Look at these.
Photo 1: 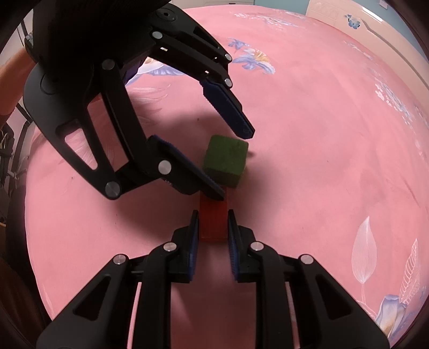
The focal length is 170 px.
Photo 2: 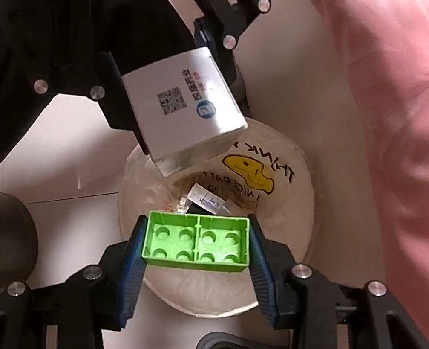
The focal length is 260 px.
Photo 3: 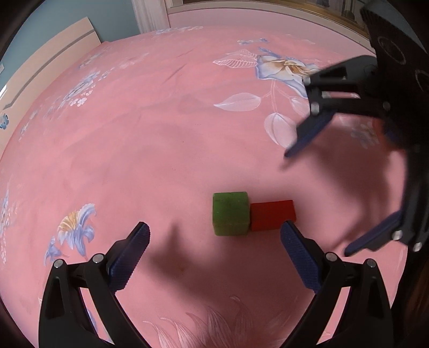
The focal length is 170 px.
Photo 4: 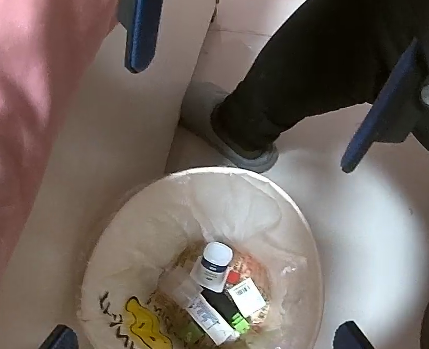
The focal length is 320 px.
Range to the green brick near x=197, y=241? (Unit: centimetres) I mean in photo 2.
~11 cm

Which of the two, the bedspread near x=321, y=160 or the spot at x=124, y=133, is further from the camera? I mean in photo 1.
the bedspread near x=321, y=160

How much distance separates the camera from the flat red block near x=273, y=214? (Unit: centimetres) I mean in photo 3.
~13 cm

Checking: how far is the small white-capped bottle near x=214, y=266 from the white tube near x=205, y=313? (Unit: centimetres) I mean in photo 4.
~8 cm

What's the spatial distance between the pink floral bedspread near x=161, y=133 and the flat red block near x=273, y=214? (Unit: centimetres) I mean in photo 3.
~16 cm

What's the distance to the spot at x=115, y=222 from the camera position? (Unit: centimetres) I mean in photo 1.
~11 cm

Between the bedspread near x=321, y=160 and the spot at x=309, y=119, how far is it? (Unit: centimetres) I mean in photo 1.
~5 cm

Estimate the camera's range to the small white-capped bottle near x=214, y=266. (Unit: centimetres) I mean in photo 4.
~50 cm

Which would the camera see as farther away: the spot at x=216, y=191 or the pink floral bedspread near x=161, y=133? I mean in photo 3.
the pink floral bedspread near x=161, y=133

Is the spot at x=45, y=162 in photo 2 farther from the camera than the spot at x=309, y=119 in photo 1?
yes

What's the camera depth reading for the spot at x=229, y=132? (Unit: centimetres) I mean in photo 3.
~19 cm

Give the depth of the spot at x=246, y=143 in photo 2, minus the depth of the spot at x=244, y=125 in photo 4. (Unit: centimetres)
-16 cm

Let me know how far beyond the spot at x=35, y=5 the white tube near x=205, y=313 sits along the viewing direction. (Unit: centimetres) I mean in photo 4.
~37 cm

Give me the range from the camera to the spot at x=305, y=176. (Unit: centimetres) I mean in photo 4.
~65 cm

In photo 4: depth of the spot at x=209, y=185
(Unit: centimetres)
~36 cm

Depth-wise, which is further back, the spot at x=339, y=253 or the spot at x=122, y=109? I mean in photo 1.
the spot at x=339, y=253

